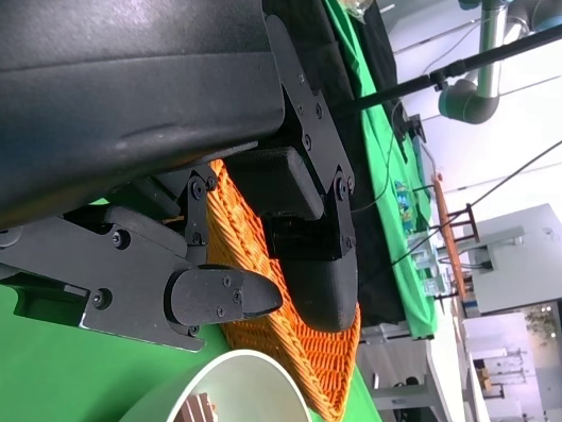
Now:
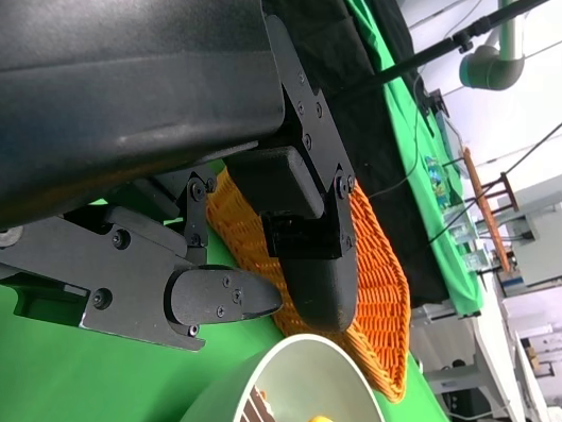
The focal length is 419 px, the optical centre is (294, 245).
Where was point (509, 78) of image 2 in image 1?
[484, 113]
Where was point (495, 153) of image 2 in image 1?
[467, 181]
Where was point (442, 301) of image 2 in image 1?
[398, 322]
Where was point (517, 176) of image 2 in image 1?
[483, 208]
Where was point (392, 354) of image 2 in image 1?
[336, 377]
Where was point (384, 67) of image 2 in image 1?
[363, 94]
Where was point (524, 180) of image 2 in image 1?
[490, 211]
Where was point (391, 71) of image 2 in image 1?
[370, 99]
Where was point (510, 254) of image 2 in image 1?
[468, 280]
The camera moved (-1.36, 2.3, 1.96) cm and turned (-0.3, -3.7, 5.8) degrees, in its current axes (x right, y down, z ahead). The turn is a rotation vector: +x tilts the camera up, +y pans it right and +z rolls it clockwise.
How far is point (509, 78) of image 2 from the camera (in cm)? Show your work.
Same point in image 1: (484, 113)
Lens distortion: small
Corrected for the turn = (484, 113) rotated by (0.3, 3.7, -5.8) degrees = (503, 86)
Parallax in y = 86 - 78 = 8 px, too small to triangulate
Depth by eye ≈ 127.9 cm
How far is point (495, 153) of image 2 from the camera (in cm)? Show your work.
Same point in image 1: (467, 181)
Lens distortion: small
Corrected for the turn = (467, 181) rotated by (0.3, 3.7, -5.8) degrees = (492, 158)
Parallax in y = 158 - 153 = 5 px, too small to triangulate
Depth by eye ≈ 185.5 cm
